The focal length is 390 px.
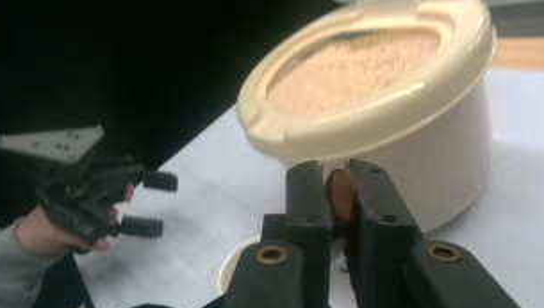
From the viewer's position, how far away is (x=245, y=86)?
1.114ft

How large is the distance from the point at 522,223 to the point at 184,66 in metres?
1.218

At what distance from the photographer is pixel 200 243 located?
459mm

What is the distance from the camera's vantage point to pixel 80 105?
3.890 ft

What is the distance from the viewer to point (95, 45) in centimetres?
116.7

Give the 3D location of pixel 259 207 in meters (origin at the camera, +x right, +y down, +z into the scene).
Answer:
(-0.014, 0.063, 0.455)

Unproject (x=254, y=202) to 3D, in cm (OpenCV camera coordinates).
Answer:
(-2.1, 5.8, 46.8)

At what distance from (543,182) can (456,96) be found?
0.477 ft

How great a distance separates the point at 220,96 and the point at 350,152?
4.129 ft

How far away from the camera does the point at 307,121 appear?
247 millimetres

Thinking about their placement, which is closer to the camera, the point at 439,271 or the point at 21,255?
the point at 439,271

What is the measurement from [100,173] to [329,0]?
4.713 ft

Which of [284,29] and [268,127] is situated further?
[284,29]

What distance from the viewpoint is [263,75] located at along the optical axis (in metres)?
0.346

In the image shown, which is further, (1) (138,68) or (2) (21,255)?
(1) (138,68)

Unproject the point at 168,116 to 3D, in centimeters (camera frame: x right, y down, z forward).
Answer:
(-35.0, -12.6, 135.5)

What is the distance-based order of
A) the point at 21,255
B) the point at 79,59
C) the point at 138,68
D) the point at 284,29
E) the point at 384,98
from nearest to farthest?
the point at 384,98 < the point at 21,255 < the point at 79,59 < the point at 138,68 < the point at 284,29

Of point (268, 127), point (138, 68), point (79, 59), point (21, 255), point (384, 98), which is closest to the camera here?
point (384, 98)

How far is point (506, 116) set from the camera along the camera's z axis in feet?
1.229

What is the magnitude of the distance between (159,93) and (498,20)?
5.114 ft

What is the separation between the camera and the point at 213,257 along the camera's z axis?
42.9 centimetres

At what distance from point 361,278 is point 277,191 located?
38.1 cm

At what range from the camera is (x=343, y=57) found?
1.118 ft
